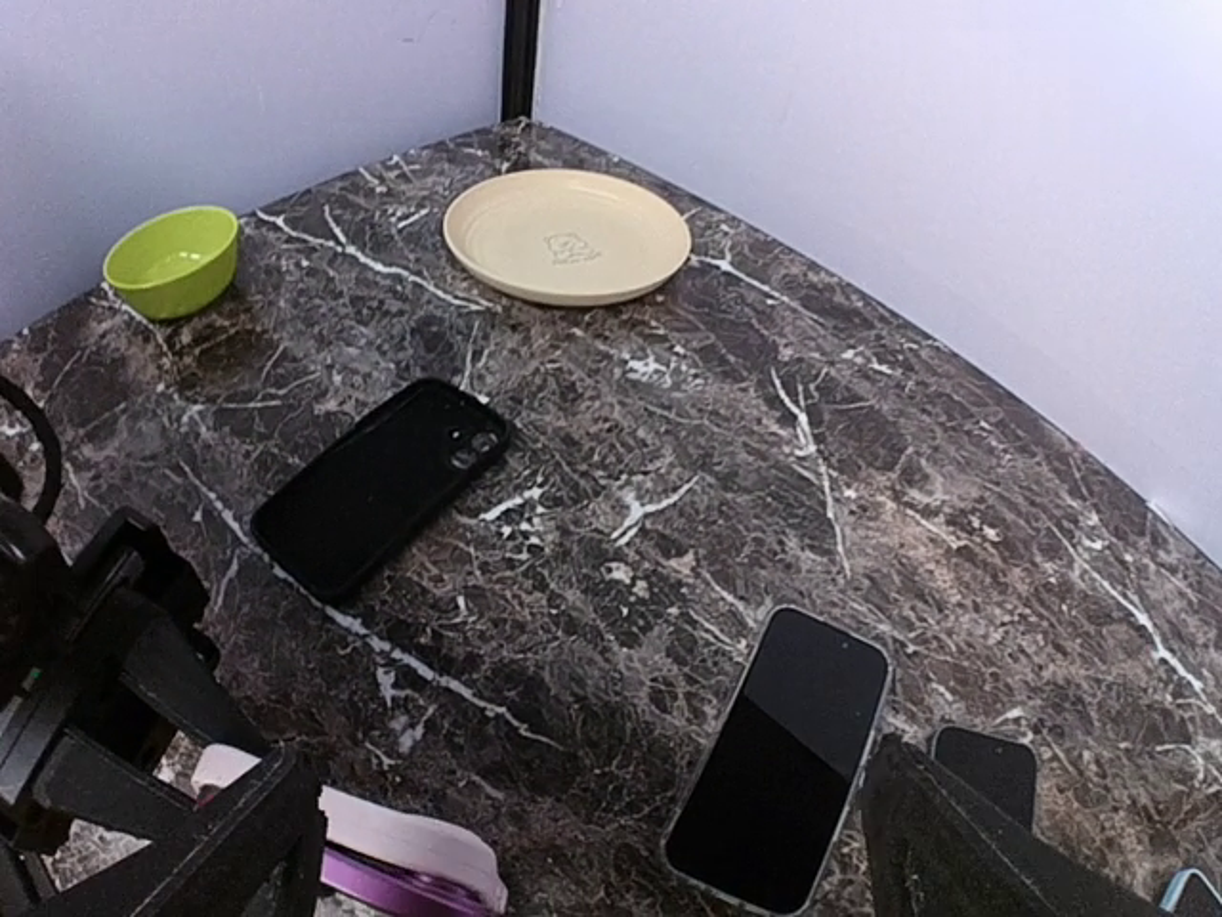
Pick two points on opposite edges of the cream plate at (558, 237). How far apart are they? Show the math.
Actual size: about 19.8 cm
Edges: (443, 227), (690, 248)
Size in the image = sqrt((690 - 443)^2 + (248 - 227)^2) = 248 px
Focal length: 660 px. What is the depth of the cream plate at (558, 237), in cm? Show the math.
Depth = focal length * actual size / size in the image = 660 * 19.8 / 248 = 52.7 cm
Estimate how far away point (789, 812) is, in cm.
25.5
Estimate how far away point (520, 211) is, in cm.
54.6
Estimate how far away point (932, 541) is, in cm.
37.3
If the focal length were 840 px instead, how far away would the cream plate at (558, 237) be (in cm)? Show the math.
Depth = focal length * actual size / size in the image = 840 * 19.8 / 248 = 67.1 cm
